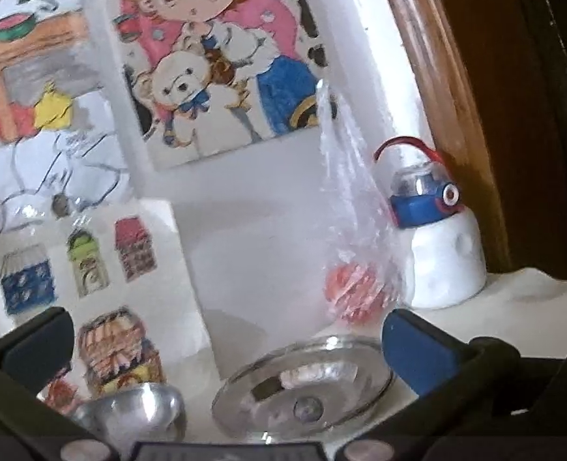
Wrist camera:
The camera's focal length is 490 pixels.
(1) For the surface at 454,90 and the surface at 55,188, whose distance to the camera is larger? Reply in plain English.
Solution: The surface at 454,90 is farther.
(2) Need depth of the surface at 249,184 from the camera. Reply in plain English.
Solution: The depth is 21.6in.
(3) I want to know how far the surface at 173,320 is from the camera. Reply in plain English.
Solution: It's roughly 19.9in from the lens.
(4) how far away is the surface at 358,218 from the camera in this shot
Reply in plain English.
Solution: It's 19.6in away.
